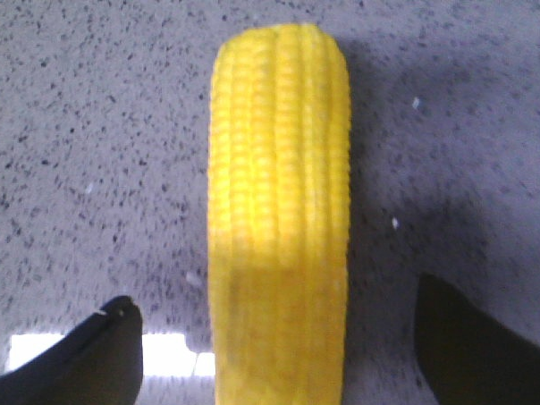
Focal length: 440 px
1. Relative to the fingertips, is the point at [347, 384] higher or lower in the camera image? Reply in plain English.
The point at [347, 384] is lower in the camera image.
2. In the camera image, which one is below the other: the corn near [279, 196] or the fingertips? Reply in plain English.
In the camera image, the fingertips are below the corn near [279, 196].
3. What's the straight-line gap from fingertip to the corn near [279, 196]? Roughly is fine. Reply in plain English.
4 cm, roughly.
